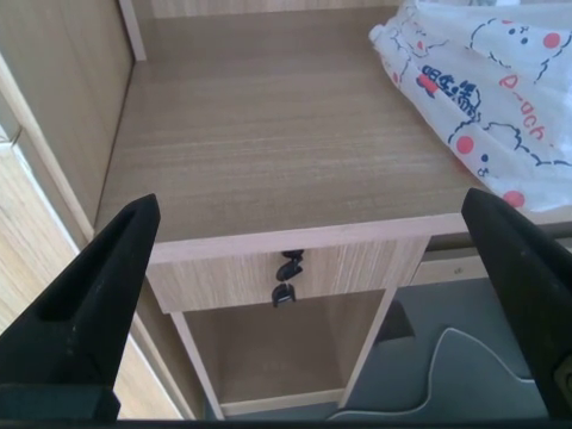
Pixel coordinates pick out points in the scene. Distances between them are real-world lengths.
Euclidean distance pixel (375, 364) to pixel (323, 32) ... 77.9 cm
depth to pixel (323, 32) ... 59.9 cm
depth of pixel (448, 244) ... 45.1 cm
pixel (375, 364) distance to camera ... 98.0 cm
Euclidean distance pixel (489, 122) to pixel (259, 87) ... 27.0 cm
